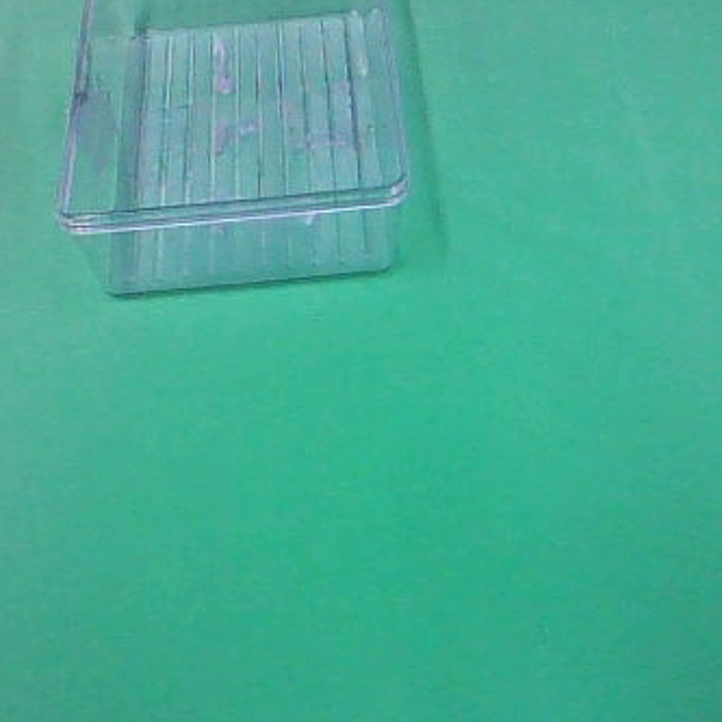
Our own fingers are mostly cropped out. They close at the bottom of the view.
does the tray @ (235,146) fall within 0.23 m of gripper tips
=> no
